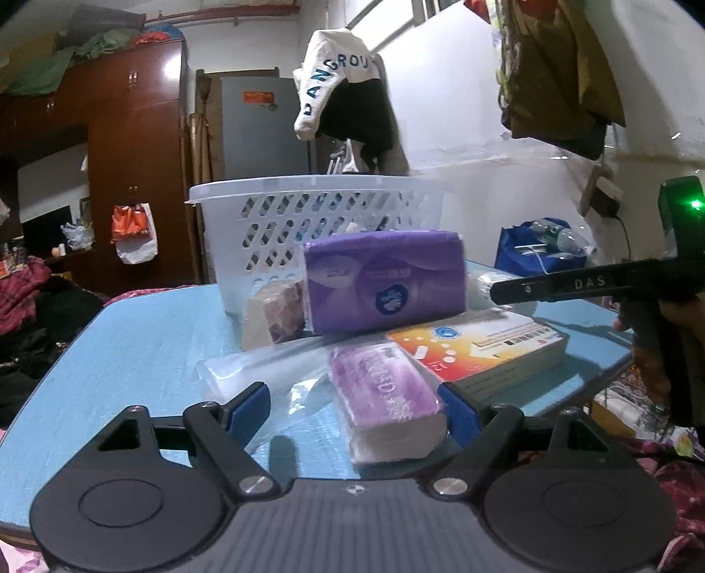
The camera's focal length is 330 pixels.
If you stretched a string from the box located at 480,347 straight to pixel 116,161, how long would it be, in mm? 2601 millimeters
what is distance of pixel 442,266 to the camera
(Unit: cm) 23.6 centimeters
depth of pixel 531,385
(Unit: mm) 184 millimeters
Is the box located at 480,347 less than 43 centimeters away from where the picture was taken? yep
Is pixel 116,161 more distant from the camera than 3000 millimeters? nope
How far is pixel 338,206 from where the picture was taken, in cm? 29.9 centimeters
